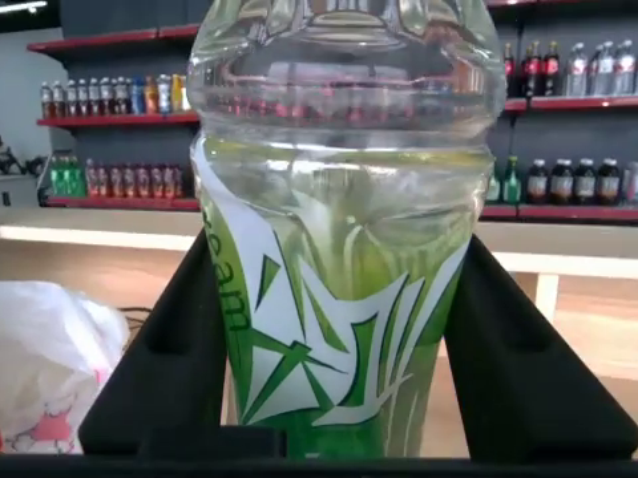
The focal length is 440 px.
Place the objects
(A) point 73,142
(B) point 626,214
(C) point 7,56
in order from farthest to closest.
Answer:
(C) point 7,56 > (A) point 73,142 > (B) point 626,214

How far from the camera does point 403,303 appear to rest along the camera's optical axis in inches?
3.50

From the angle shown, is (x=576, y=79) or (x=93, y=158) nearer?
(x=576, y=79)

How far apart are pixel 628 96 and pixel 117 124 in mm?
2049

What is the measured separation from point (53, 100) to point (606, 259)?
2.145 metres

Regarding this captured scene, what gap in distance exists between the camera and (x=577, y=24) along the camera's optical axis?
1628 millimetres

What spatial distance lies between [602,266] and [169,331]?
0.432 metres

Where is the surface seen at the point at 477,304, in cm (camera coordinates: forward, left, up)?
(9.4, -3.4, -1.4)

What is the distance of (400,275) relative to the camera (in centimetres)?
8.7

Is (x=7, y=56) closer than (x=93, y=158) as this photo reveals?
No

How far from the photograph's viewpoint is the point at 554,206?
1635 millimetres

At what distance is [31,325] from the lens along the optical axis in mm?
455

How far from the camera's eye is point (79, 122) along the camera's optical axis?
1.863 metres

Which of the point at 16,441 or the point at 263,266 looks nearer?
the point at 263,266

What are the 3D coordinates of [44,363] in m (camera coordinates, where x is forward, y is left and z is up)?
(0.465, 0.302, -0.137)

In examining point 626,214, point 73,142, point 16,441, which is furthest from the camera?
point 73,142

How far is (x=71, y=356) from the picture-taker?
1.491 feet

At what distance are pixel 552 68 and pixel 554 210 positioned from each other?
1.710 feet

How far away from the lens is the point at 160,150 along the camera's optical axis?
6.893 feet

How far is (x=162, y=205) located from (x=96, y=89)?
571 mm

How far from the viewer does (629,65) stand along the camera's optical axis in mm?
1564

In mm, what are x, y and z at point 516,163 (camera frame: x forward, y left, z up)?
(1783, -788, 302)

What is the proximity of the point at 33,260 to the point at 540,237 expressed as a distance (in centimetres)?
76.8
